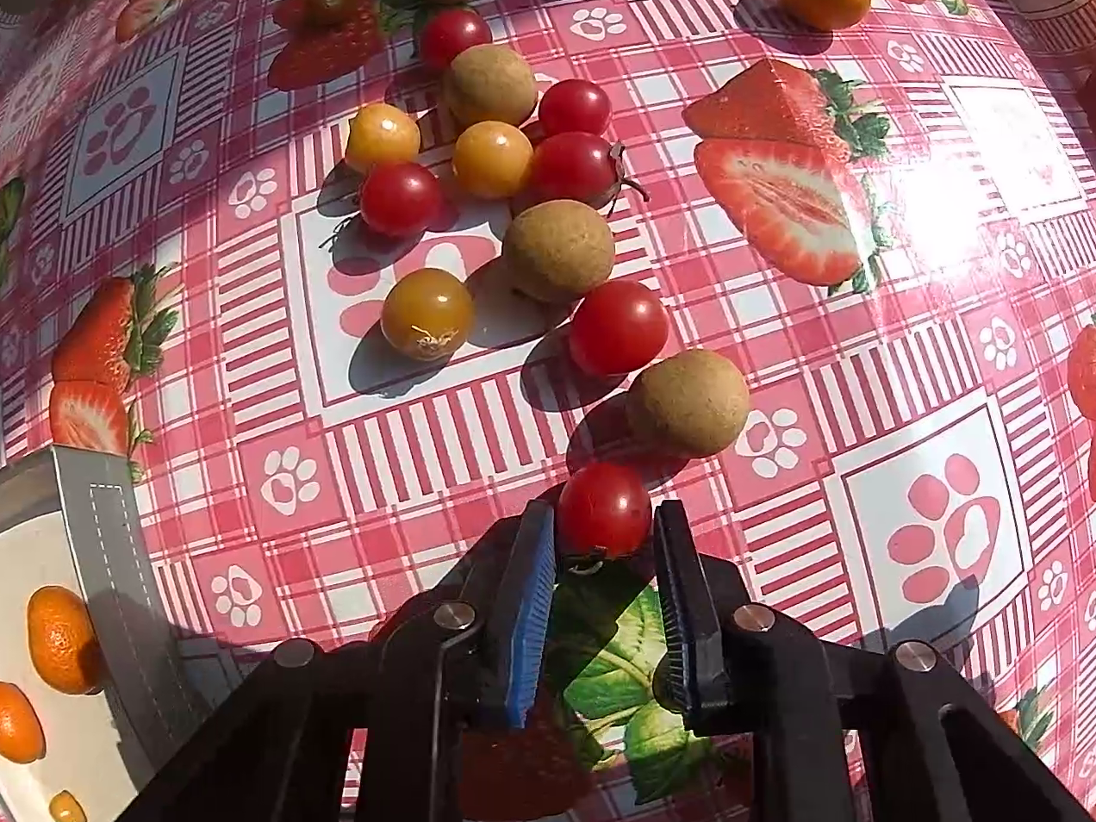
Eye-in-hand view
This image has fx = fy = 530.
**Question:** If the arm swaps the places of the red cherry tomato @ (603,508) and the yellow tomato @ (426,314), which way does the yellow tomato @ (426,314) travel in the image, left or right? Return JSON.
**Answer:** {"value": "right"}

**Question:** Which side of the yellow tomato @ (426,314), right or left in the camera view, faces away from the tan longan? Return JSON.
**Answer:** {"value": "left"}

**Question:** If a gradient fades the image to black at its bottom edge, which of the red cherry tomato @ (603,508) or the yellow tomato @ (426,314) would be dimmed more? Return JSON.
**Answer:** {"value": "the red cherry tomato"}

